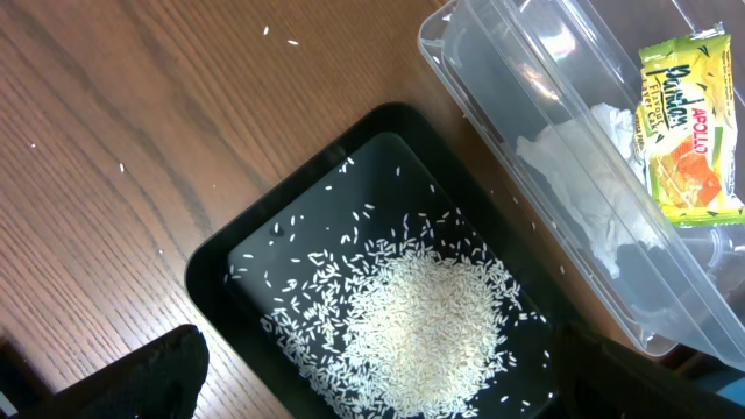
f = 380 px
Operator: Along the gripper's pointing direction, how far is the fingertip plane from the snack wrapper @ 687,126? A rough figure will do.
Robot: 19 centimeters.
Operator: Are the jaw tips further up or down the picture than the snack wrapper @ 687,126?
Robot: Down.
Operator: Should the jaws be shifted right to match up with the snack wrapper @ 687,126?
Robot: Yes.
